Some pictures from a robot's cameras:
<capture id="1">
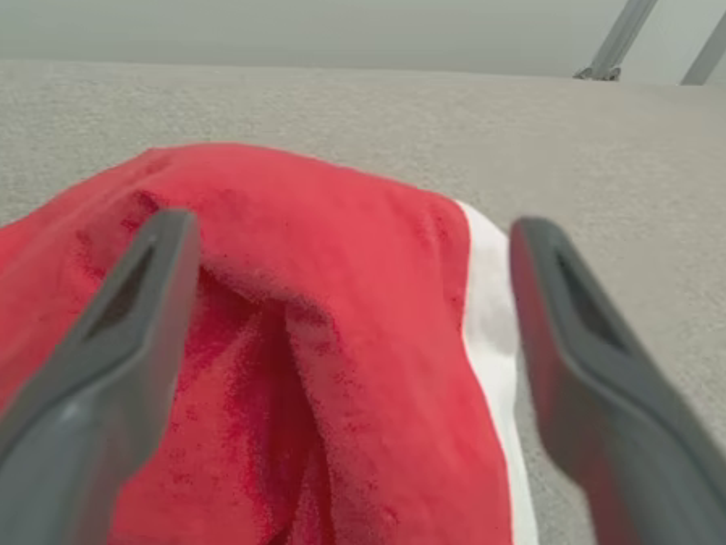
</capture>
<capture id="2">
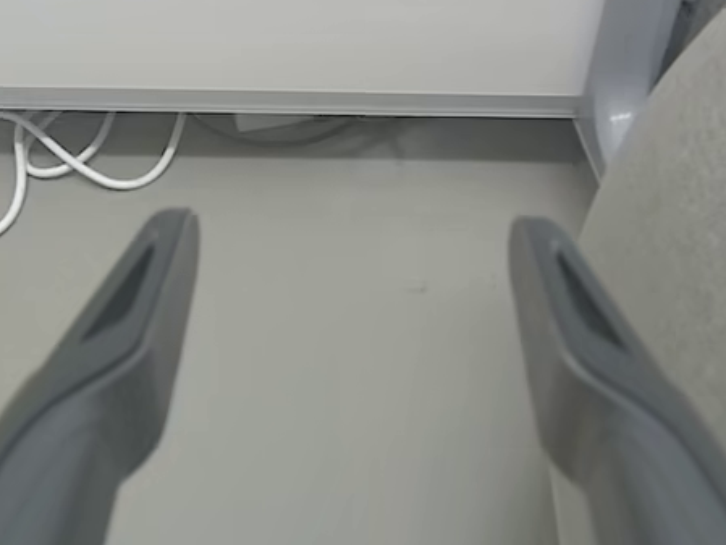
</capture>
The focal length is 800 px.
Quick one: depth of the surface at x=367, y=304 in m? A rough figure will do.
The surface at x=367, y=304 sits about 0.55 m away.
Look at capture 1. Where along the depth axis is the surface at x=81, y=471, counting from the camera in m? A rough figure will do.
It's 0.07 m away.
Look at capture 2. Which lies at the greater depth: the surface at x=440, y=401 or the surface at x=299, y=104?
Farther: the surface at x=299, y=104
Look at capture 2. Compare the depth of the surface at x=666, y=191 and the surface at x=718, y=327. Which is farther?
The surface at x=666, y=191.
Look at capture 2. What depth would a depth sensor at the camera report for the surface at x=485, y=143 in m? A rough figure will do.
Looks like 0.67 m.
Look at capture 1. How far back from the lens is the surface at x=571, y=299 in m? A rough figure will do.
About 0.09 m.
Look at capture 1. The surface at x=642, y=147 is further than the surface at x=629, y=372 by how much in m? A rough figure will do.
Approximately 0.44 m.
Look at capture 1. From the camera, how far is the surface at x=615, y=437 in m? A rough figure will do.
Around 0.07 m.
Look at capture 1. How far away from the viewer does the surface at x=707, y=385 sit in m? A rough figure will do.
Its depth is about 0.33 m.
